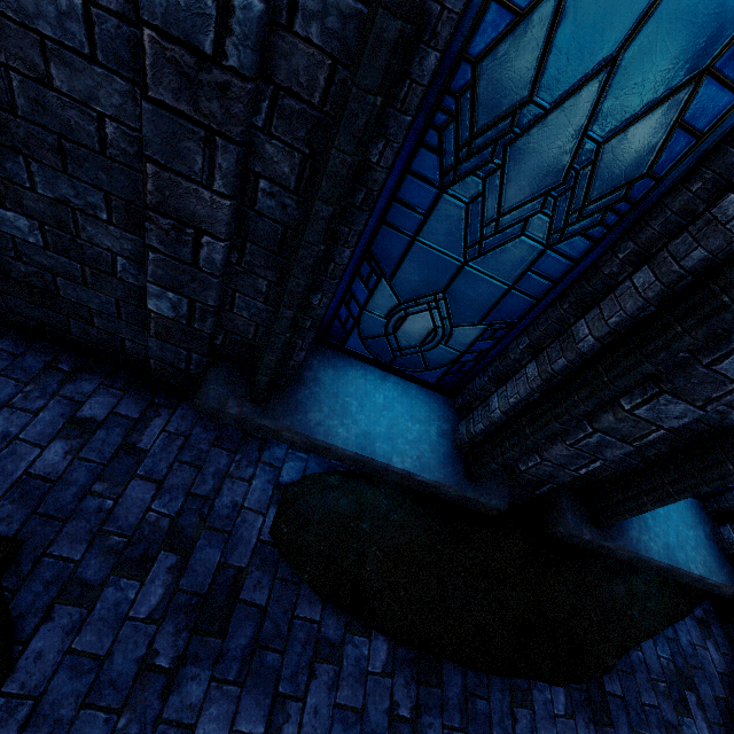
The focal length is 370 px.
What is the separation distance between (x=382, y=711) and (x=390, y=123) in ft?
10.5

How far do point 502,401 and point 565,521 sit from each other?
52.0 inches

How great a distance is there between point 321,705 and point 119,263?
2.89 m

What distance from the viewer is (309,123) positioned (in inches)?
59.8

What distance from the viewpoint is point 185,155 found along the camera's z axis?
1.62m

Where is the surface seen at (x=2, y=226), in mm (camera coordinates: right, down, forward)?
(-2087, -805, 2104)

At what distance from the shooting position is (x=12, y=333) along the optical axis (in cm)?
276

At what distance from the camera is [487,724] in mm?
2465

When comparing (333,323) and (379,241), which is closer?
(379,241)

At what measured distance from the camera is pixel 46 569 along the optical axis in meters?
2.06

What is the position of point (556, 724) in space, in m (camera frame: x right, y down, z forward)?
(1.36, 2.57, 2.64)

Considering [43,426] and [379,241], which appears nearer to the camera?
[379,241]

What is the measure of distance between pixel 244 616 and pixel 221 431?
1292 millimetres

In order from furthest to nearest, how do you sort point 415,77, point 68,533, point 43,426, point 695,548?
point 695,548 > point 43,426 > point 68,533 > point 415,77

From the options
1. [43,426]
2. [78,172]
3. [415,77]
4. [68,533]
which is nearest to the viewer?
[415,77]

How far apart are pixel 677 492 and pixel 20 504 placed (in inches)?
169

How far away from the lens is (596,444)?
2648mm

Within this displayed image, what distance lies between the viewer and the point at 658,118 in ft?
5.46

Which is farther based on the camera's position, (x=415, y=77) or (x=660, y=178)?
(x=660, y=178)

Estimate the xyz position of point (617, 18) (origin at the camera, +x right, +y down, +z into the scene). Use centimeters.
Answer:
(100, -139, 146)

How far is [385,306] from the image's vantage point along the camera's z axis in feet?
8.59

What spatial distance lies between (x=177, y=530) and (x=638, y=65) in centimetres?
347

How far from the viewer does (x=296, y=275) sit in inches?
68.1
